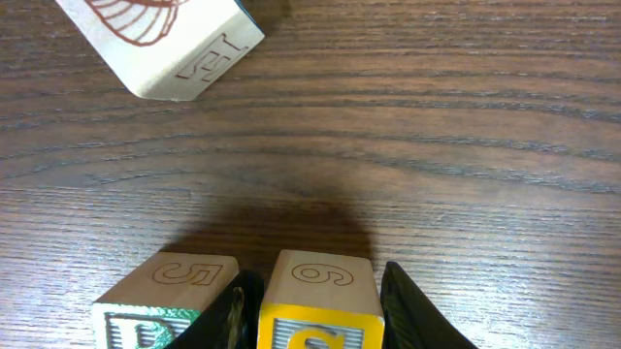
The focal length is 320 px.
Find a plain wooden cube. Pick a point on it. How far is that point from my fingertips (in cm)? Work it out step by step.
Where the fingertips would meet: at (308, 286), depth ≈ 9.5 cm
Plain wooden cube: at (320, 305), depth ≈ 7.6 cm
Ahead = object depth - fingertip depth = 7.6 - 9.5 = -1.9 cm
Right of the fingertips ≈ 0.3 cm
Down from the fingertips ≈ -0.2 cm
Distance = sqrt(ahead^2 + right^2 + down^2) = sqrt((-1.9)^2 + 0.3^2 + (-0.2)^2) = 1.9 cm
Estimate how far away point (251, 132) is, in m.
0.100
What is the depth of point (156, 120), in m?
0.101
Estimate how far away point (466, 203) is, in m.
0.099
